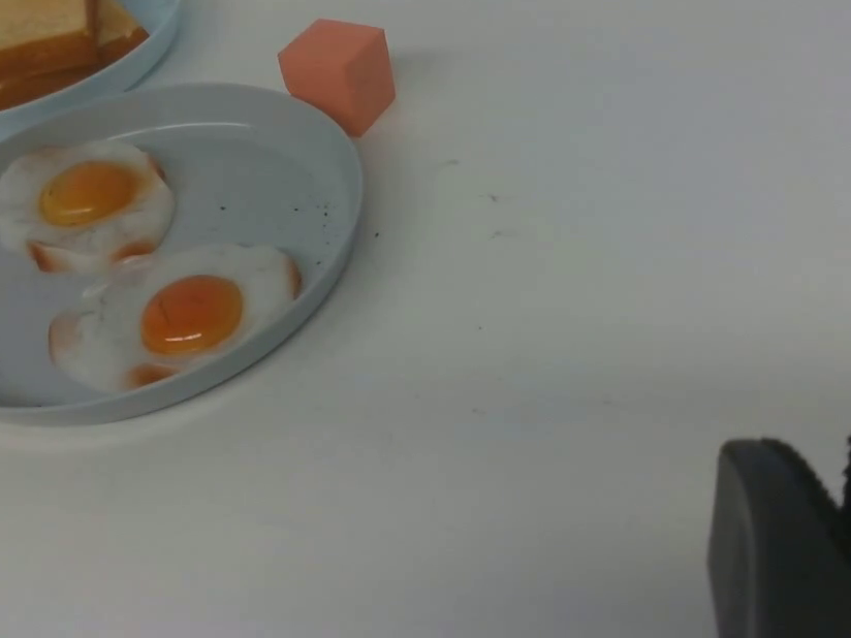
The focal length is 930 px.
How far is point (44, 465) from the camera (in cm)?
30.9
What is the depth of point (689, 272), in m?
0.338
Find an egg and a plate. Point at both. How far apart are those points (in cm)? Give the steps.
Egg: pixel (176, 306), depth ≈ 33.8 cm
Plate: pixel (253, 154), depth ≈ 42.0 cm
Gap across the image ≈ 6.7 cm
Depth gap = 42.0 − 33.8 = 8.2 cm
Straight-line distance = √(gap across the image² + depth gap²) = √(6.7² + 8.2²) = 10.6 cm
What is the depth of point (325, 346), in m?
0.333
